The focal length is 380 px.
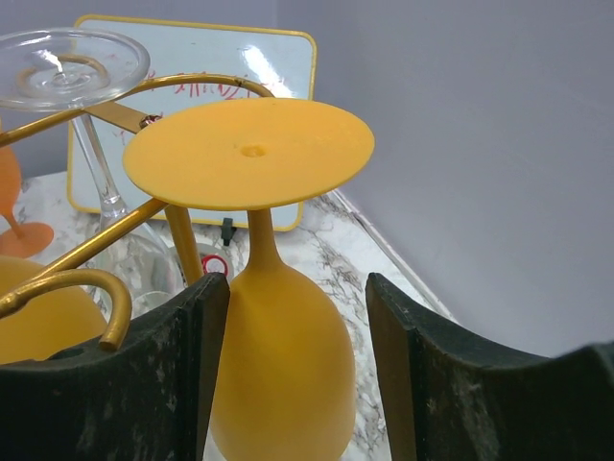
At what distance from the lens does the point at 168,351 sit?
8.7 cm

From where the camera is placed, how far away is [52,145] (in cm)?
65.7

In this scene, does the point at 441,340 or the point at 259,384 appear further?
the point at 259,384

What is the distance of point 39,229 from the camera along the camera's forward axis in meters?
0.543

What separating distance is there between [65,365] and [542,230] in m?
0.383

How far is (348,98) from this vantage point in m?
0.573

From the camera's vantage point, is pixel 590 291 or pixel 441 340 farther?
pixel 590 291

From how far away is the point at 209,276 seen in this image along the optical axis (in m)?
0.139

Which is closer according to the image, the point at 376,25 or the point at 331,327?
the point at 331,327

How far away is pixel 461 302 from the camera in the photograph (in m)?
0.474

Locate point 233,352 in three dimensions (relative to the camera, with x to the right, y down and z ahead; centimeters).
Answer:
(-2.8, 4.4, 14.0)

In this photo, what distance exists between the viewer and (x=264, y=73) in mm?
525

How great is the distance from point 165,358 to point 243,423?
0.074m

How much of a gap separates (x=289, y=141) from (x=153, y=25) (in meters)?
0.526

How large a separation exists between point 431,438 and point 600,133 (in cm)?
30.5

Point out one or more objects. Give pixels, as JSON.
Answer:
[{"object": "yellow wine glass", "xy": [278, 365]}]

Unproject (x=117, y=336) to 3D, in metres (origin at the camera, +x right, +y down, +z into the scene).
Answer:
(-0.040, 0.021, 0.077)

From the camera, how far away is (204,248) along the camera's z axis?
488mm
